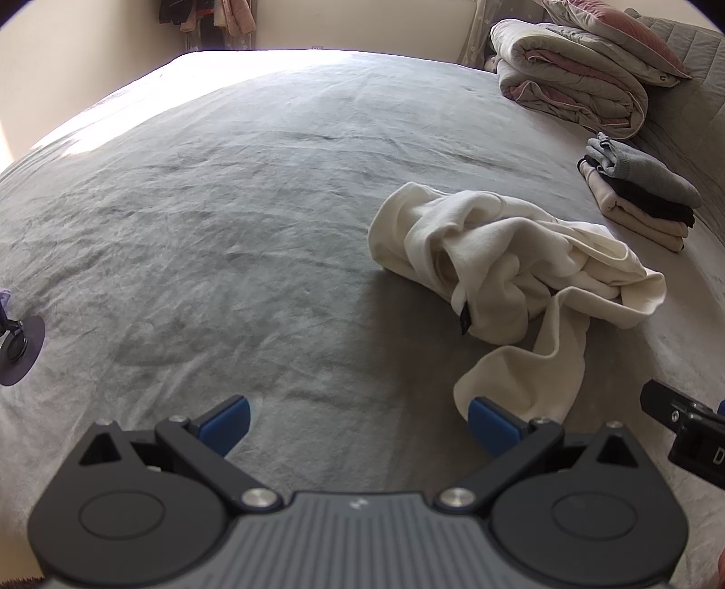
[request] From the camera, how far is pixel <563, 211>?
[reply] About 0.394 m.
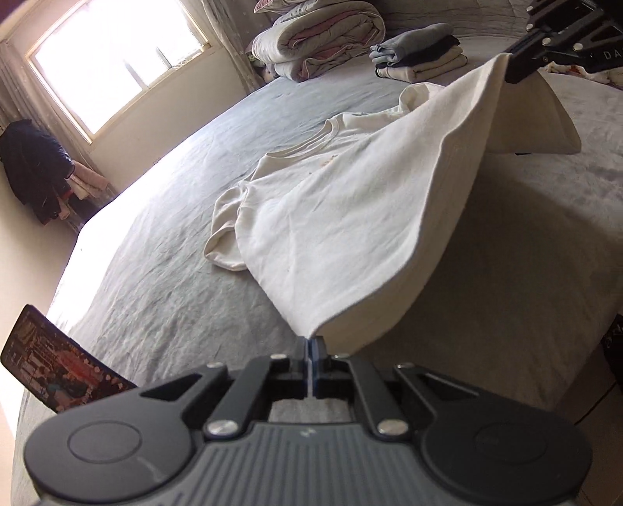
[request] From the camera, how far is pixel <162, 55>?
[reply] About 1.806 m.
